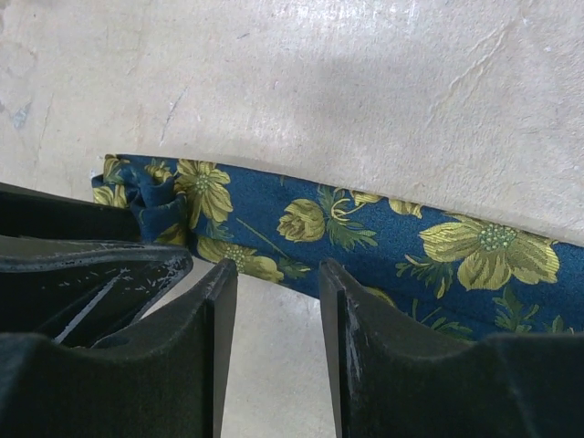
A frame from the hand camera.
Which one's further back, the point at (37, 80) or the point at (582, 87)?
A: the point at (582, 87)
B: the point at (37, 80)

B

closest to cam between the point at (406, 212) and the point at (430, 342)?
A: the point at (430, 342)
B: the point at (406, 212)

A

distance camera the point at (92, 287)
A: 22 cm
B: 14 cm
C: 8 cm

B

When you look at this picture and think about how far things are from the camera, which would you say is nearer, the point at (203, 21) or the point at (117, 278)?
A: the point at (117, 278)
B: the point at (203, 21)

A

